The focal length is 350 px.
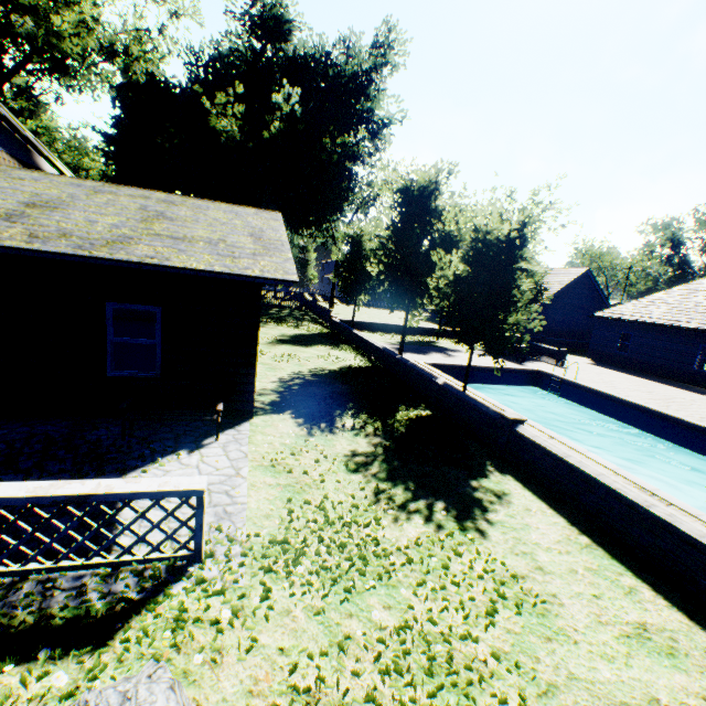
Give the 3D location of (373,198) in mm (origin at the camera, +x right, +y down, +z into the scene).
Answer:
(2369, -17988, 40969)

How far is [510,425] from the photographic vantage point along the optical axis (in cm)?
822

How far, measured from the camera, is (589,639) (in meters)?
3.96

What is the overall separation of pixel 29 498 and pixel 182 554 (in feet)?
5.63

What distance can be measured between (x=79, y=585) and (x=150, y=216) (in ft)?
26.2

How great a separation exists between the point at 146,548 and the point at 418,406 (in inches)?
326

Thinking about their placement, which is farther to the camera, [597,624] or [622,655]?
[597,624]

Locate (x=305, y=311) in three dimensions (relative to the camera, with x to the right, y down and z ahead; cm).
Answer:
(-517, -446, 3803)

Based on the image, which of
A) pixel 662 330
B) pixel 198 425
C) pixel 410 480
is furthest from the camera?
pixel 662 330

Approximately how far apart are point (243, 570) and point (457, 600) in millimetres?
2609

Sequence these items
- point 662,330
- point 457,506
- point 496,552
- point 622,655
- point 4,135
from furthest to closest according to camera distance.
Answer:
1. point 662,330
2. point 4,135
3. point 457,506
4. point 496,552
5. point 622,655

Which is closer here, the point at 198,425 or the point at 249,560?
the point at 249,560

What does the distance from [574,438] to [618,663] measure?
14926 millimetres

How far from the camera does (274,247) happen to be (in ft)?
27.9

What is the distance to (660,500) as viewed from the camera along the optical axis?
23.7ft

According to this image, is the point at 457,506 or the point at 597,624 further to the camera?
the point at 457,506

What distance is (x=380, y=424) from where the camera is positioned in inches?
364

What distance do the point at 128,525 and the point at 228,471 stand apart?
2.31 m

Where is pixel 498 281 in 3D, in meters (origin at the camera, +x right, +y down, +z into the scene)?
(4.62, -2.26, 11.23)

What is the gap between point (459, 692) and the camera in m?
3.23

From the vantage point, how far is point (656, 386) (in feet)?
65.0

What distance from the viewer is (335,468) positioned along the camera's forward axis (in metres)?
6.92

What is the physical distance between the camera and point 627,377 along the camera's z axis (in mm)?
21500
